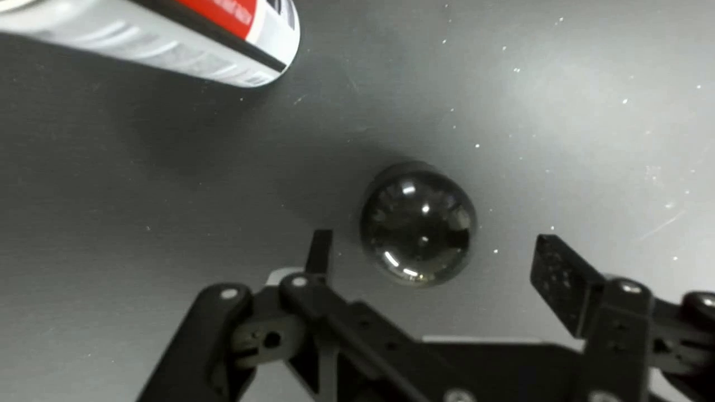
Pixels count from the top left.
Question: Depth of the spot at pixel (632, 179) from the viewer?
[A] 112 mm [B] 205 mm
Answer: B

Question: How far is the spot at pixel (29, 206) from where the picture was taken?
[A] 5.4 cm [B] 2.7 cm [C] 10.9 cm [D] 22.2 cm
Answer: D

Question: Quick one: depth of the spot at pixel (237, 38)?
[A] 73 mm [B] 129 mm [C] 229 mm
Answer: B

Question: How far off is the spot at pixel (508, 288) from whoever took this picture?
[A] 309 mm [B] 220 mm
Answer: B

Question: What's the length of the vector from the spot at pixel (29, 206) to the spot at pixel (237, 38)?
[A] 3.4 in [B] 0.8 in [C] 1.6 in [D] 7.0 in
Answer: D

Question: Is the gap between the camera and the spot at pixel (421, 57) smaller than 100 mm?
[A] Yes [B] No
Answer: B

